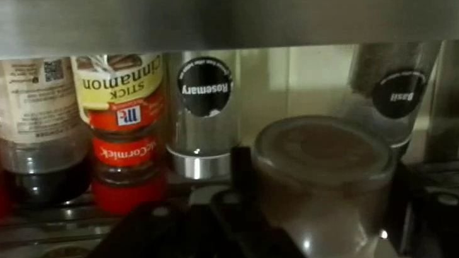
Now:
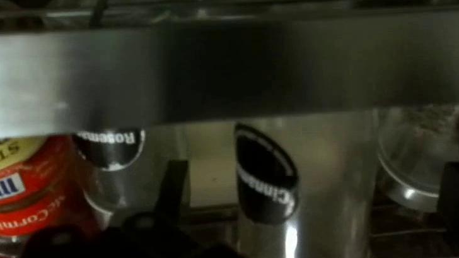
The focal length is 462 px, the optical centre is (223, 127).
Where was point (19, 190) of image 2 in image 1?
[137, 120]
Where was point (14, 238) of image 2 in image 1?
[120, 169]
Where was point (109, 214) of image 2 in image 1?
[188, 159]
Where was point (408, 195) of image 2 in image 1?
hidden
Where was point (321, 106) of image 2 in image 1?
[330, 41]
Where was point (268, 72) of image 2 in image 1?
[300, 19]
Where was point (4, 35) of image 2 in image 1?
out of view
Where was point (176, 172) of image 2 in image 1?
on the gripper
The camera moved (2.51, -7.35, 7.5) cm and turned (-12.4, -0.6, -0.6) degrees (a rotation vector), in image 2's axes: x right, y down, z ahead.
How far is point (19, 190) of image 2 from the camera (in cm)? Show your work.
In image 1: (137, 120)
Lens distortion: small
Without the rotation = (137, 120) rotated by (12.4, 0.6, 0.6) degrees = (140, 17)
Shift in y = 17 − 190 = -173 px
Pixels from centre = 17 − 127 = -110 px
Depth = (focal length × move down − pixels from centre × move ahead) / shift = (462 × (-7.35) − (-110) × 7.5) / (-173) = (-3395.7 − (-825)) / (-173) = -2570.7 / (-173) = 14.9 cm
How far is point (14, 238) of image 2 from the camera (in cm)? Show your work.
In image 1: (120, 169)
Lens distortion: small
Without the rotation = (120, 169) rotated by (12.4, 0.6, 0.6) degrees = (125, 68)
Shift in y = 68 − 238 = -170 px
Pixels from centre = 68 − 127 = -59 px
Depth = (focal length × move down − pixels from centre × move ahead) / shift = (462 × (-7.35) − (-59) × 7.5) / (-170) = (-3395.7 − (-442.5)) / (-170) = -2953.2 / (-170) = 17.4 cm
